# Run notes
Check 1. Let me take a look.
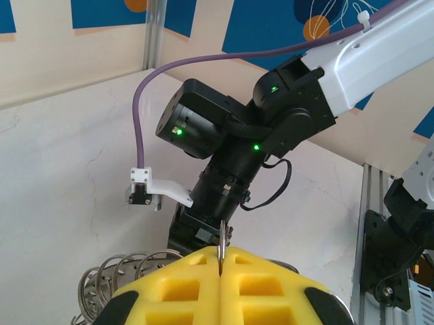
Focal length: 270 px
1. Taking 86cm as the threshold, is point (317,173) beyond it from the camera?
no
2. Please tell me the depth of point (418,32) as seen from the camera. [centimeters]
roughly 22.1cm
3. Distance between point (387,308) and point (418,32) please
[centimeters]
roughly 37.3cm
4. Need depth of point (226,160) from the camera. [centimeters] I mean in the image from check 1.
roughly 28.5cm
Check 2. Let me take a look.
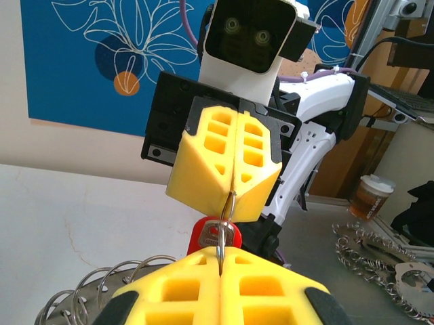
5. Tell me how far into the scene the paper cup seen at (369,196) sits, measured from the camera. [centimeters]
roughly 81.5cm
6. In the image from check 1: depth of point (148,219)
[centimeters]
roughly 40.8cm
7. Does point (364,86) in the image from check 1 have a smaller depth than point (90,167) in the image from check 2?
yes
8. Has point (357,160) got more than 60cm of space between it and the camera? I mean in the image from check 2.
yes
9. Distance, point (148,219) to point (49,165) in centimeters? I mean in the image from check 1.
roughly 19.5cm
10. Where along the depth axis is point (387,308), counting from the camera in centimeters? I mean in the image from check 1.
roughly 38.8cm
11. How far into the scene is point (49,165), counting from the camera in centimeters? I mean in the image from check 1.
roughly 44.2cm
